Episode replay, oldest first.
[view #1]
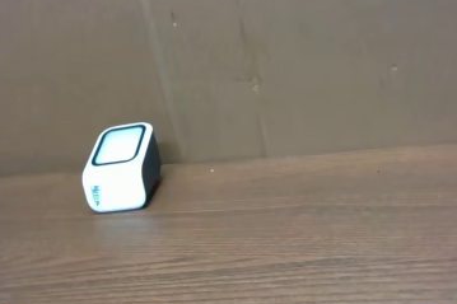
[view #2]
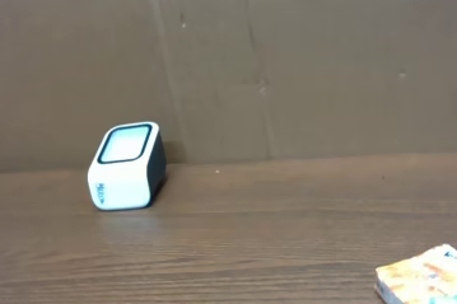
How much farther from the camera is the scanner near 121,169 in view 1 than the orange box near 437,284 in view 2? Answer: 0.245m
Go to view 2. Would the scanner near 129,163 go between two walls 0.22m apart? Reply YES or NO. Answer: YES
